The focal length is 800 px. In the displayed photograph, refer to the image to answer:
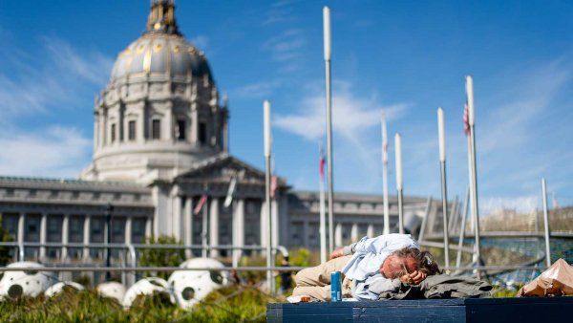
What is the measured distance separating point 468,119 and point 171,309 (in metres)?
10.8

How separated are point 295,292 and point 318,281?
0.61 feet

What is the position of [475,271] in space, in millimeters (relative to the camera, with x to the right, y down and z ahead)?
(4325, 2529, 18422)

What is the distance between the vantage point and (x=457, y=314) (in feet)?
13.0

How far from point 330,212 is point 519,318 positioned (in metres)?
10.8

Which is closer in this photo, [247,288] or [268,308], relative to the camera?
[268,308]

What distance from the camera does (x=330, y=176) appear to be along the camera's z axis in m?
15.6

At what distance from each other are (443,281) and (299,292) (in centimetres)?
126

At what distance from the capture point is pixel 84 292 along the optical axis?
13.3m

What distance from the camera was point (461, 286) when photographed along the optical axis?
439cm

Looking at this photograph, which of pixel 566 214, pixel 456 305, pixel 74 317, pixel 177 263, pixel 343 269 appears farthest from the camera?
pixel 177 263

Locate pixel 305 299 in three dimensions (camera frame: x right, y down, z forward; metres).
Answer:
(0.11, 0.84, 4.87)

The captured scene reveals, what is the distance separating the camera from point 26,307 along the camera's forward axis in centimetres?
1179

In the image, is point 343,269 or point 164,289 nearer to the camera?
point 343,269

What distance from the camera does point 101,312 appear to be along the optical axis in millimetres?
12133

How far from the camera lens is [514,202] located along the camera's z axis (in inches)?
843

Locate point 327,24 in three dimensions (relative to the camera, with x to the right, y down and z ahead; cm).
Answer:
(88, -298, 1745)

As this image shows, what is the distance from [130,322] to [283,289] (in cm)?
818

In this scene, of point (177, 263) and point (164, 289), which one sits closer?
point (164, 289)

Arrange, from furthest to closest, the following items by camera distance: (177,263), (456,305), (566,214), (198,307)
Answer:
(177,263) > (566,214) > (198,307) > (456,305)

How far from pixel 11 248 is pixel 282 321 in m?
53.3

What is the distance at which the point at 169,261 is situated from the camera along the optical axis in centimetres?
4916

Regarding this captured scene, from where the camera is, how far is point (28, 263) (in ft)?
74.0
